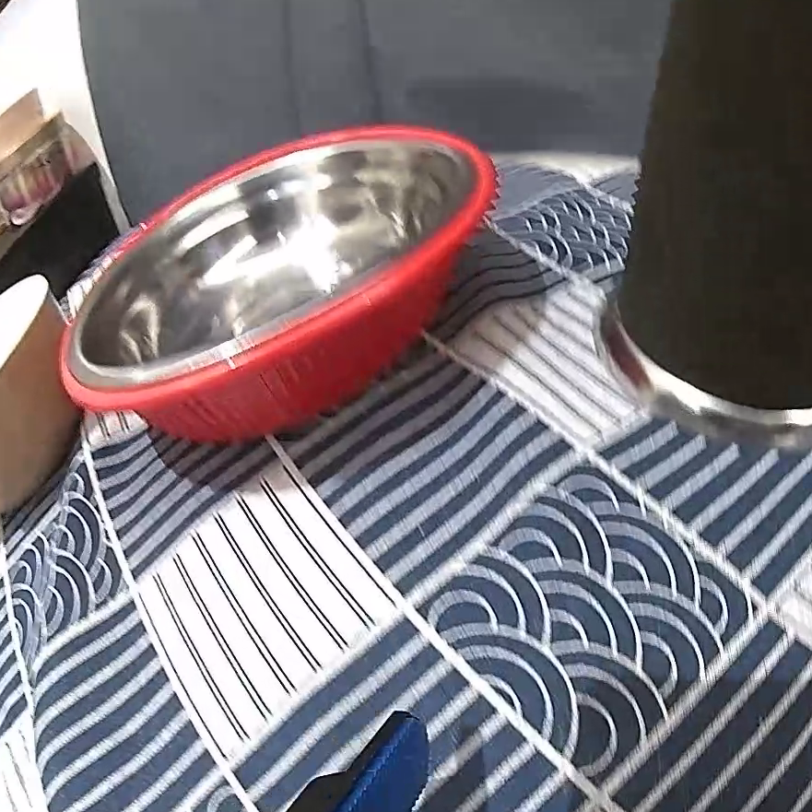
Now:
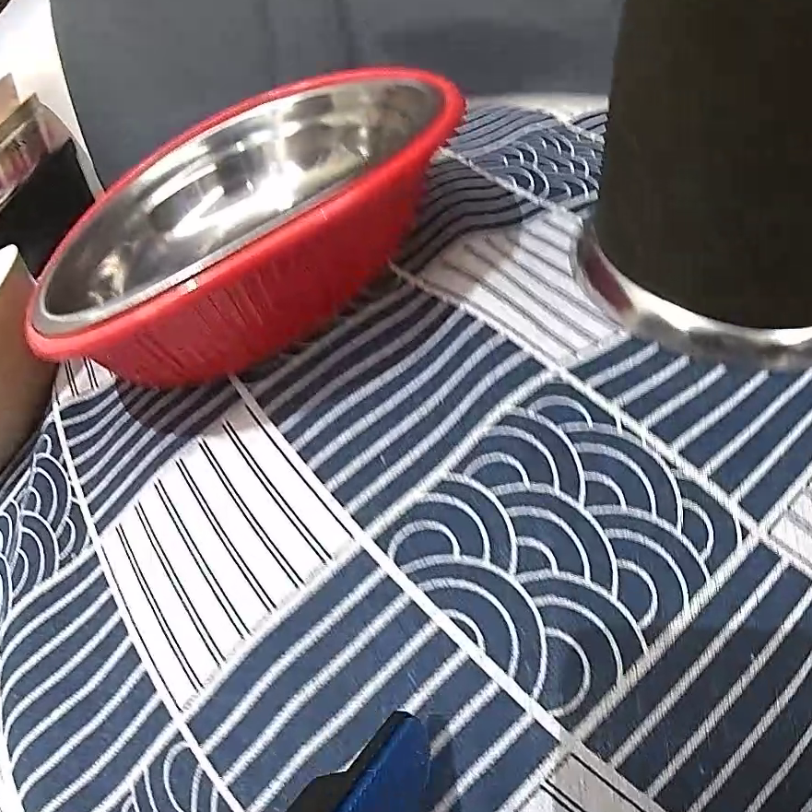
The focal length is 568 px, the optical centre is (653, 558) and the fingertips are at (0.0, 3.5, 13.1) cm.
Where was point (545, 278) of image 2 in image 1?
[570, 355]
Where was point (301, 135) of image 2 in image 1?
[334, 190]
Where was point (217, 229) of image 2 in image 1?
[248, 279]
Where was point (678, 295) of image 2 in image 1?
[694, 373]
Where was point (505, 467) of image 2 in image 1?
[538, 545]
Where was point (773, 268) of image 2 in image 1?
[786, 345]
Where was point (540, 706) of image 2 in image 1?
[572, 765]
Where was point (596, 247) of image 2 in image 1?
[618, 322]
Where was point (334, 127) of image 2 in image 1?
[366, 185]
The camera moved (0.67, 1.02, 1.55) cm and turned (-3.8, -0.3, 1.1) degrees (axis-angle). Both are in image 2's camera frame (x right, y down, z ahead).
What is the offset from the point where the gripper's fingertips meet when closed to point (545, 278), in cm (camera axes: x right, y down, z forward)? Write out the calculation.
Same point in image 1: (570, 355)
Lens distortion: too large to triangulate
Estimated depth ≈ 18.4 cm
Right of the camera ≈ -3.9 cm
Down from the camera ≈ -10.1 cm
Offset = (right, down, depth) − fingertips = (-3.9, -10.1, 18.4) − (0.0, 3.5, 13.1) = (-3.9, -13.6, 5.3) cm
Between the fingers? no
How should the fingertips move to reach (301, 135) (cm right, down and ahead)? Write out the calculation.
Same point in image 1: (334, 190)
Lens distortion: too large to triangulate
Estimated depth ≈ 15.5 cm
Right of the camera ≈ -15.0 cm
Down from the camera ≈ -18.0 cm
Offset = (right, down, depth) − fingertips = (-15.0, -18.0, 15.5) − (0.0, 3.5, 13.1) = (-15.0, -21.5, 2.4) cm
Between the fingers? no
